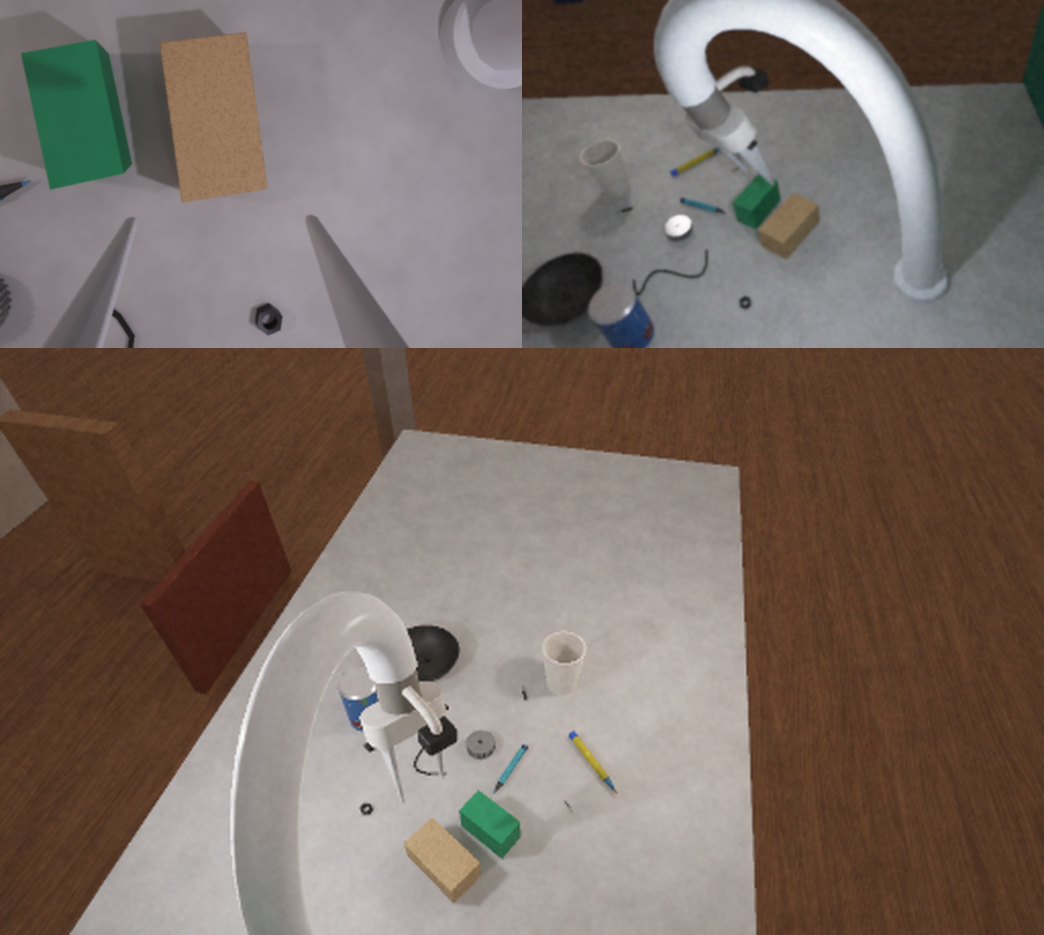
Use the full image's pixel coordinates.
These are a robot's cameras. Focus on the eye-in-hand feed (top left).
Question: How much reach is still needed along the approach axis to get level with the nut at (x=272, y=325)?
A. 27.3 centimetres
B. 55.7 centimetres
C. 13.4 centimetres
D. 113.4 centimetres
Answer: C

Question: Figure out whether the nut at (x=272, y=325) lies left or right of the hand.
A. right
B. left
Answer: A

